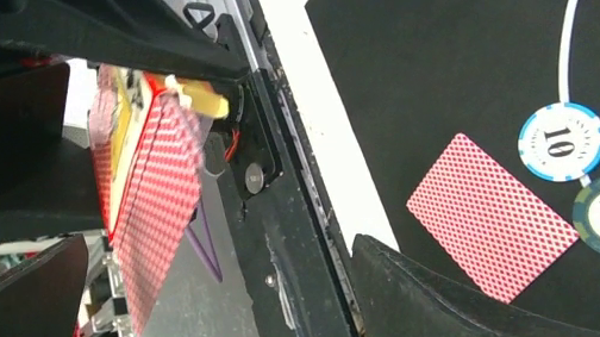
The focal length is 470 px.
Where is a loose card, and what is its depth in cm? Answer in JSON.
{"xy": [493, 218], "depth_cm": 26.8}
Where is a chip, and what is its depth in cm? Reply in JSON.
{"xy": [562, 142], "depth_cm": 23.5}
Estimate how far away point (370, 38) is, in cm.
34.3
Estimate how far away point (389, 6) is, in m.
0.327
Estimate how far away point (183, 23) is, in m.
0.171
